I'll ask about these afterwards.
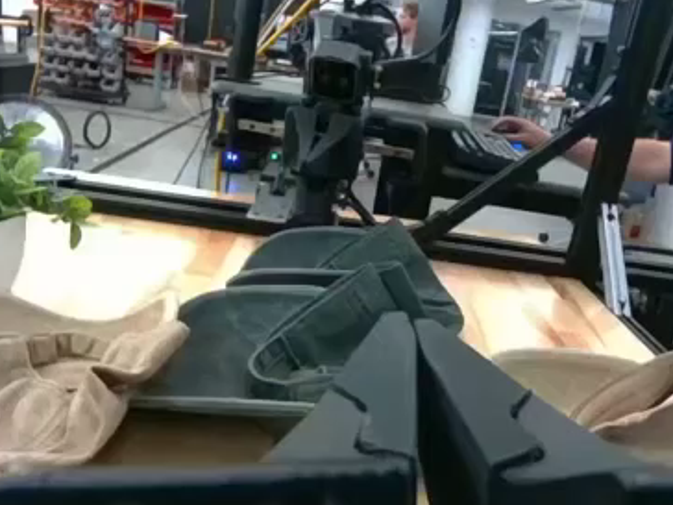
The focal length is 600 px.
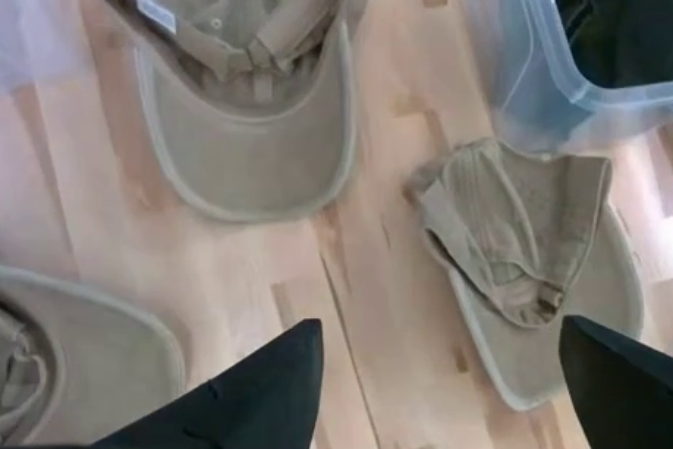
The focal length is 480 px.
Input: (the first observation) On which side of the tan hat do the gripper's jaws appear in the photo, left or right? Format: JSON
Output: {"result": "right"}
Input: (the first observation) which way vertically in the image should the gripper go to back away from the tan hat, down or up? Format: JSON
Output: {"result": "up"}
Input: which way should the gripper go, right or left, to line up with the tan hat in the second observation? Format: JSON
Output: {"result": "left"}
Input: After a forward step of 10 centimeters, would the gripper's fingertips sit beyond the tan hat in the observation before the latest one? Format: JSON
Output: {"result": false}
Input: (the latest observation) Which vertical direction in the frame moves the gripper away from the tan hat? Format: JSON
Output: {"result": "down"}
